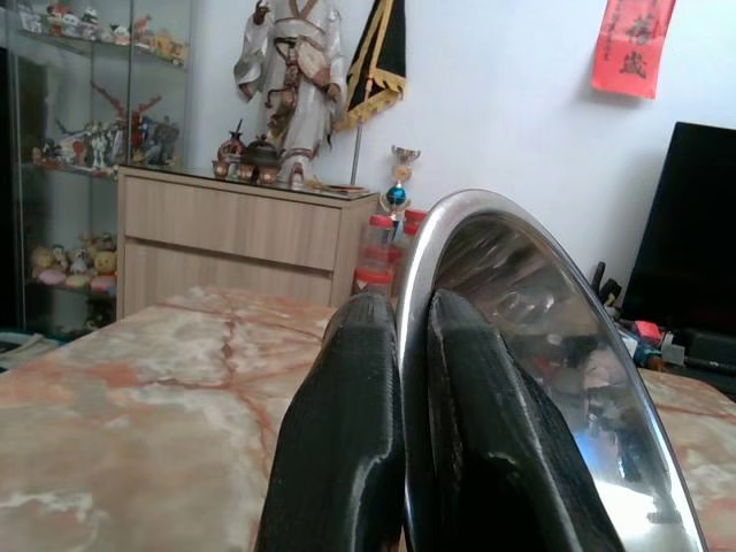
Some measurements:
farther item, the spot at <322, 298> vs the spot at <217, 362>	The spot at <322, 298>.
camera depth of the spot at <191, 323>	25.5 in.
the spot at <660, 467> distance from lens	7.5 in.
camera depth of the spot at <5, 405>	16.1 in.
